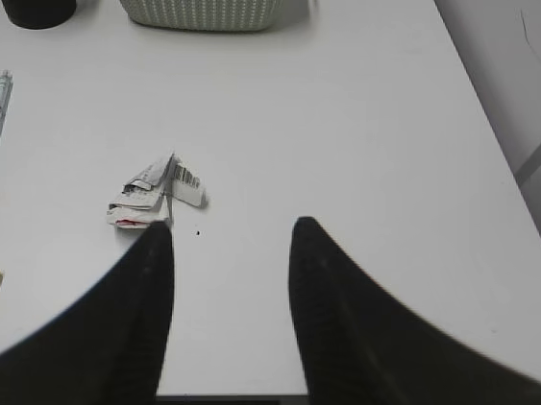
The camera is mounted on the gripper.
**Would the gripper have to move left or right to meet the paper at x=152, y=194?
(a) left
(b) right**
a

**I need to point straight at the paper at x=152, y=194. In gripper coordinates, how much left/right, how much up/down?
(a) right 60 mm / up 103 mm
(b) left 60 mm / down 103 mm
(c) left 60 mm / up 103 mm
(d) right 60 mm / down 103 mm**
b

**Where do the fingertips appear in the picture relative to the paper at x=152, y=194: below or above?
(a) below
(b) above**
a

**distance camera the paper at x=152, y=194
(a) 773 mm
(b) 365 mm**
b

